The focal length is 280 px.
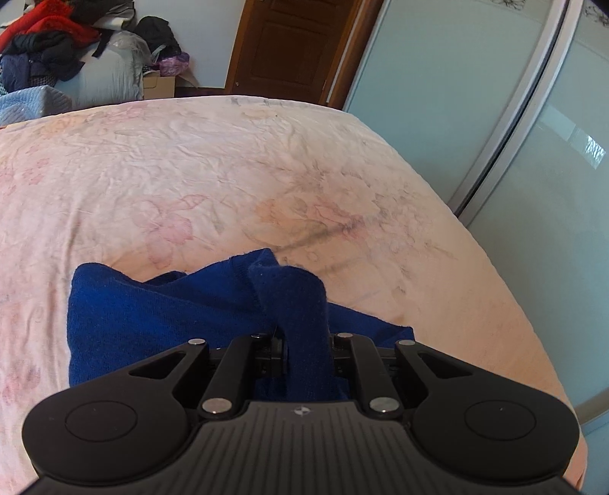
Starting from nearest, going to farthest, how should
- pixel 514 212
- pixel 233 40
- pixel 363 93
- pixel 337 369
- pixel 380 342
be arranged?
pixel 337 369, pixel 380 342, pixel 514 212, pixel 363 93, pixel 233 40

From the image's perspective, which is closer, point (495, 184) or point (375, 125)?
point (495, 184)

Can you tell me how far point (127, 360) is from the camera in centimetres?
13.8

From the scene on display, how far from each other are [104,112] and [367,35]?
3.614 ft

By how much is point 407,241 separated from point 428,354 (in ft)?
0.97

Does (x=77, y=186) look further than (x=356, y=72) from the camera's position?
No

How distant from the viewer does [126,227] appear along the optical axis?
0.824 ft

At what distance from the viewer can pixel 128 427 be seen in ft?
0.15

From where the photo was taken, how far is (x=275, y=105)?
1.781 feet

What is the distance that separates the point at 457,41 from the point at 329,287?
89.5 cm

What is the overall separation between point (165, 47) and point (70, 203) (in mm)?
1782

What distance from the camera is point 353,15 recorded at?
163.9 centimetres

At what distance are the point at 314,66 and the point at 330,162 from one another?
2109mm

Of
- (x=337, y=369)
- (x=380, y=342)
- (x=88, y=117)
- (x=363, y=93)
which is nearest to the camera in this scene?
(x=337, y=369)

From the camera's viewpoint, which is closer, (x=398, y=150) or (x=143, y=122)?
(x=143, y=122)

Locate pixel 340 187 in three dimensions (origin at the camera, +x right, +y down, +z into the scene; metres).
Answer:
(0.056, -0.093, 0.394)

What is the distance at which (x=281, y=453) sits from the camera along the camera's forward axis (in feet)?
0.15

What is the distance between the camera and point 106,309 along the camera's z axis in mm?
149

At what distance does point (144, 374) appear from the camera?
2.69 inches

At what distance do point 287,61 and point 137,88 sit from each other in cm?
119.9

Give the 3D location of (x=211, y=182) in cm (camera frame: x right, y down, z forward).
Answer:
(-10.9, -8.7, 33.1)

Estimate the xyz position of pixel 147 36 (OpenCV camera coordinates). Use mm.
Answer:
(-986, -1390, 1226)

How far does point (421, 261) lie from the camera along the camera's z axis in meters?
0.34
